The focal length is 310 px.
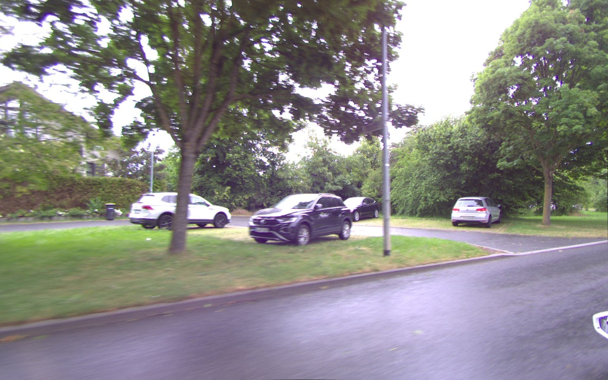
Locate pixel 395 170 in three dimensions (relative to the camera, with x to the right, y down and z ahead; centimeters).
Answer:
(686, -163, 2411)

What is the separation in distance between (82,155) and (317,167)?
2533cm

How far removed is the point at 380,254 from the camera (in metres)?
6.93

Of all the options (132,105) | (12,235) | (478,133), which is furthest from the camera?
(478,133)

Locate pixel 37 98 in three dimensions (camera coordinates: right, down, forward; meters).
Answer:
(-8.06, -2.70, 9.36)

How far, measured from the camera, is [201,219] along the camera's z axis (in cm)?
1499

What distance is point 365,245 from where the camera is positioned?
349 inches

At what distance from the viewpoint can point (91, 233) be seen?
11830 mm

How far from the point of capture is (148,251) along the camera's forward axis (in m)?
7.28

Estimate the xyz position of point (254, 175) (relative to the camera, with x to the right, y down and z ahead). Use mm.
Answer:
(-5081, -1572, 30268)

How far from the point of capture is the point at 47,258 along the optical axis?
22.6 feet

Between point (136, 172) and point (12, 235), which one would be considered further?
point (136, 172)

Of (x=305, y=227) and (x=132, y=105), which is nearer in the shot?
(x=132, y=105)

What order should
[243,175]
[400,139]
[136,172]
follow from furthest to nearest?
[400,139] → [243,175] → [136,172]

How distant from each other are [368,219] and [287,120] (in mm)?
11340

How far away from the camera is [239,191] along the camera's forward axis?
2902 cm

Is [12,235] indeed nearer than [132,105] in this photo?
No

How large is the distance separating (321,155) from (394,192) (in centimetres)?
1322

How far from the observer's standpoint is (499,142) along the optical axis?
1710cm

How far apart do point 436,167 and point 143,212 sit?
56.1ft

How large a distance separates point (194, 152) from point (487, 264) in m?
6.89

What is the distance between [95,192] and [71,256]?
1841 centimetres

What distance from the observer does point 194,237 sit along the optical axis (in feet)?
34.0
